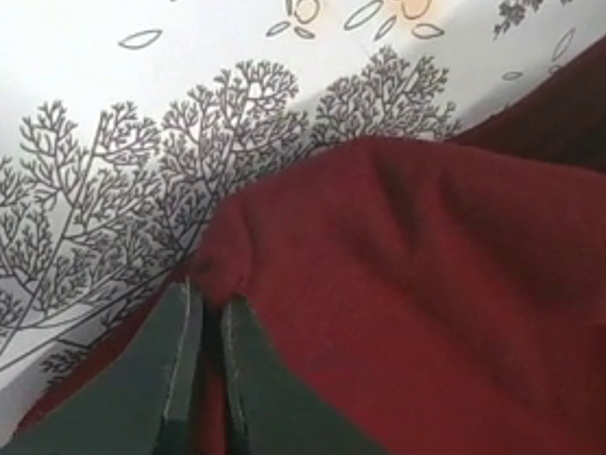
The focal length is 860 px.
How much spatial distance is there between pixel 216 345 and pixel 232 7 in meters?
0.065

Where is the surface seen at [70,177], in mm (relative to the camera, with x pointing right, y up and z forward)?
(-41, 9, 148)

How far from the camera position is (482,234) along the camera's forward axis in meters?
0.187

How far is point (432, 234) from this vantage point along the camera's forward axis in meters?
0.183

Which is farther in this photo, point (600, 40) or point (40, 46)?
point (600, 40)

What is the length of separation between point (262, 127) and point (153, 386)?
0.082 meters

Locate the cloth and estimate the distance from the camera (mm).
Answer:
(515, 308), 198 mm

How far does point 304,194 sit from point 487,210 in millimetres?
40

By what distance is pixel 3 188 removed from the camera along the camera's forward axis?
0.141 meters

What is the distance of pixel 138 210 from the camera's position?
6.27 inches

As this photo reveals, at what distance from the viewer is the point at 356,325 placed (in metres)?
0.187

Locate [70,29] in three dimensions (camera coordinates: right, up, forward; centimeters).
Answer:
(-3.8, 3.3, 13.6)

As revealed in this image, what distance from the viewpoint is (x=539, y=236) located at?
0.600 feet

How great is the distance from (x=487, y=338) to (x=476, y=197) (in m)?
0.038

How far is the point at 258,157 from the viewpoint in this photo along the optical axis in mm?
172

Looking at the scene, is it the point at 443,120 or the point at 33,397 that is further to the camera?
the point at 443,120

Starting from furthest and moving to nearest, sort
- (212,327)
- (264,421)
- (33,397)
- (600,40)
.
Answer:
(600,40) → (33,397) → (212,327) → (264,421)

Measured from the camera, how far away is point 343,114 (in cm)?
18.1
